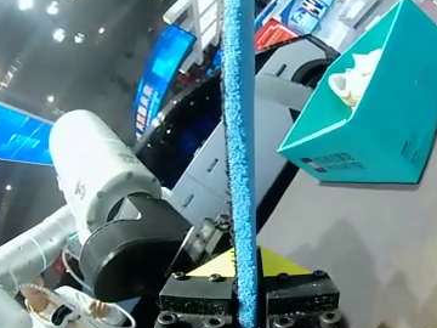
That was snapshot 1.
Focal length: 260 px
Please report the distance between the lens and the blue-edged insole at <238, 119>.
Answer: 6.9 cm
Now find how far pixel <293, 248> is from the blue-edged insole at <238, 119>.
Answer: 54.2 cm
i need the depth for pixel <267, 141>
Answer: 259.7 cm
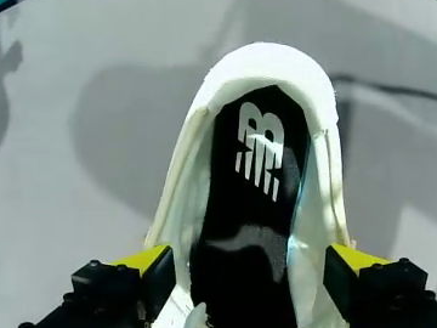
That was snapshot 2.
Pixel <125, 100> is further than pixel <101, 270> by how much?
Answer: 12.7 cm
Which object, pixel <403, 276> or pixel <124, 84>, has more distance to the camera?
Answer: pixel <124, 84>
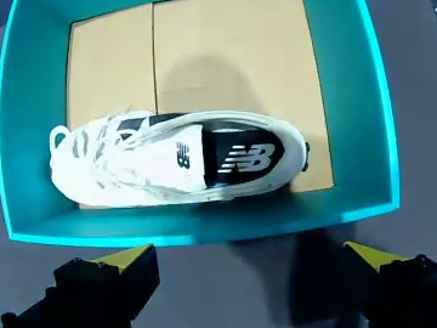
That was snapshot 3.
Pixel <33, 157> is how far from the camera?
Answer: 24.7 cm
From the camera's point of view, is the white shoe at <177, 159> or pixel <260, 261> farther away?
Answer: pixel <260, 261>
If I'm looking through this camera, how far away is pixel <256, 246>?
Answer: 31.9 cm
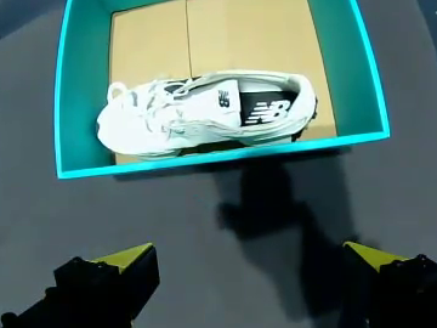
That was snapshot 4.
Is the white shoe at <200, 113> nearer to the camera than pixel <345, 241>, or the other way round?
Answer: the white shoe at <200, 113>
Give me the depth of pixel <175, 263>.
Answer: 38.6 cm
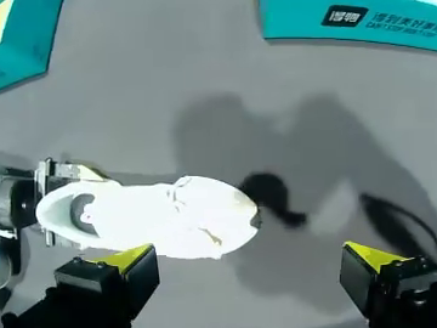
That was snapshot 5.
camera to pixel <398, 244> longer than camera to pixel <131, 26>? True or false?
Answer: false
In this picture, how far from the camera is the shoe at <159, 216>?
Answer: 30.2 cm
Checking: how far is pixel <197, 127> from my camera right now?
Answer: 36.4 cm
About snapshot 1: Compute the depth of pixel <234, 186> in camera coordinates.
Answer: 7.3 cm
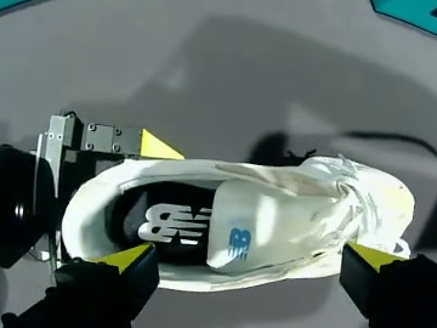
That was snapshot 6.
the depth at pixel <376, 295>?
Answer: 6.9 cm
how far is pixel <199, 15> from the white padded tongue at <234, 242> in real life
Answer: 22.2 cm
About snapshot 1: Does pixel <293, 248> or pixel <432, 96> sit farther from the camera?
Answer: pixel <293, 248>
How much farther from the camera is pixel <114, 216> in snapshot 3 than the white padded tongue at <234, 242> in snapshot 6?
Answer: 13.1 cm
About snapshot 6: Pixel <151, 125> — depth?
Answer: 22.9 cm
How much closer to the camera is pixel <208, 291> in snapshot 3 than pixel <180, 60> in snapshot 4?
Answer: 5.5 cm
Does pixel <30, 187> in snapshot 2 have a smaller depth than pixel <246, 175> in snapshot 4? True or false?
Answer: true
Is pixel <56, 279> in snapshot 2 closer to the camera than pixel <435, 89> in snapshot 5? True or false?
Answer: true
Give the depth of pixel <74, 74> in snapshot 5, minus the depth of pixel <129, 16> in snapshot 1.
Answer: -473.1 cm
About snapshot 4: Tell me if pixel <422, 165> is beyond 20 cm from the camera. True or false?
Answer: true
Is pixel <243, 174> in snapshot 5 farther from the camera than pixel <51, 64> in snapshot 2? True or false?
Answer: true
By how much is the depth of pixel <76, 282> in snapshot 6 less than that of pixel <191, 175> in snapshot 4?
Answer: 31.6 cm
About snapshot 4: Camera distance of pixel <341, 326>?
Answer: 36.2 cm
